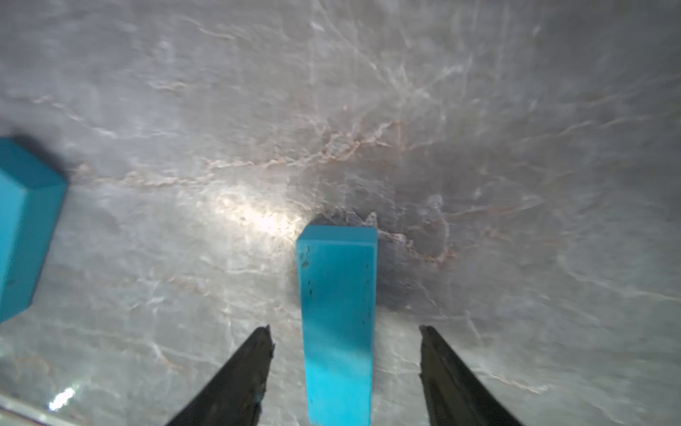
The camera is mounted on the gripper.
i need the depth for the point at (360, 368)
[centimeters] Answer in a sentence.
The z-distance from the camera to the point at (360, 368) is 9.8 cm.
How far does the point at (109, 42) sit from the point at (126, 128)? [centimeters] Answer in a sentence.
The point at (126, 128) and the point at (109, 42) are 2.8 cm apart.
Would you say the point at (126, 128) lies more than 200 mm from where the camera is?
no
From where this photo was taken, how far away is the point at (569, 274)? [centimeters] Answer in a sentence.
In camera coordinates, the point at (569, 274) has a depth of 9.5 cm.
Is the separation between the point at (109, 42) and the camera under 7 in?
yes
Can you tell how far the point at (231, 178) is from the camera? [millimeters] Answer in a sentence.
The point at (231, 178) sits 97 mm from the camera.
